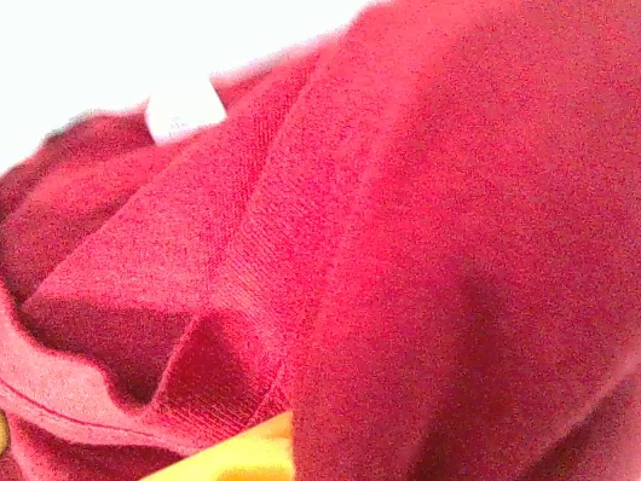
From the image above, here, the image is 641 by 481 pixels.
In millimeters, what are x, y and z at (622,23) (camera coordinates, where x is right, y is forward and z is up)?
(59, 91, 42)

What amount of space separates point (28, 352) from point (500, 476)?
0.362ft

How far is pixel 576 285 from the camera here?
8.4 cm

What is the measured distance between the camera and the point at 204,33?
0.554 feet

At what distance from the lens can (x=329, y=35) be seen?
0.14 meters

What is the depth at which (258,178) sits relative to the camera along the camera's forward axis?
0.11 metres

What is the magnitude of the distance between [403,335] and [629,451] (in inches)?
1.99

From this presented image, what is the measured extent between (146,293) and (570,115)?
0.10 m

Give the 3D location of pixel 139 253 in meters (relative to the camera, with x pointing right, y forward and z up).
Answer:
(-0.043, 0.115, -0.003)

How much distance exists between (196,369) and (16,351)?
0.167 ft

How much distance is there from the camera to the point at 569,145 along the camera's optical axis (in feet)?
0.29

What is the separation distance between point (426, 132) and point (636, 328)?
53 mm

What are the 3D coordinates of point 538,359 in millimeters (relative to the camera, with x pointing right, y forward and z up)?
(38, 81, -21)

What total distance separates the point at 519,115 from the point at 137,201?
0.292 ft

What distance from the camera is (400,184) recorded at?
92 millimetres

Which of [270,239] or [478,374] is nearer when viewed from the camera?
[478,374]

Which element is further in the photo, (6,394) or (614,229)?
(6,394)

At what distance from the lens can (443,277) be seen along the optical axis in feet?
0.28

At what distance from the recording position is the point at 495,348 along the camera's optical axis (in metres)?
0.08

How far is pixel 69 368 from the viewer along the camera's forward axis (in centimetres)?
11.3
